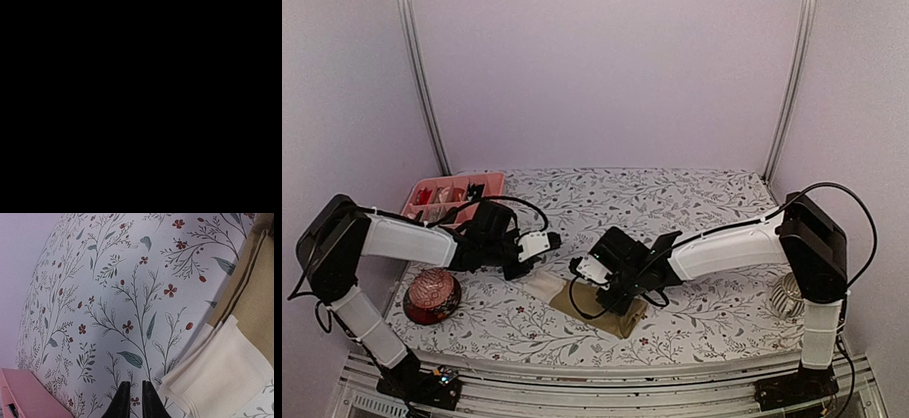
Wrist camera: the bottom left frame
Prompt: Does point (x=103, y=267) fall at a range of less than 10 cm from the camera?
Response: no

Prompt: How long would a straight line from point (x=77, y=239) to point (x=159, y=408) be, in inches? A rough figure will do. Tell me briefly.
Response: The real-world distance between point (x=77, y=239) and point (x=159, y=408) is approximately 13 in.

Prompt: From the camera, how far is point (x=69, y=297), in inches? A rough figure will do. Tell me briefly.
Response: The estimated depth of point (x=69, y=297) from the camera is 9 in.

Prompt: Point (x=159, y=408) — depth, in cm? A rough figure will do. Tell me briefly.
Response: Looking through the camera, point (x=159, y=408) is about 6 cm away.

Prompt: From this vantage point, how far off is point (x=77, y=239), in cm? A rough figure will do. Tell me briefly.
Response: The depth of point (x=77, y=239) is 27 cm.

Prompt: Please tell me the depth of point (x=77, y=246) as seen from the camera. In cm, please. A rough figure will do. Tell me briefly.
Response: The distance from the camera to point (x=77, y=246) is 26 cm.

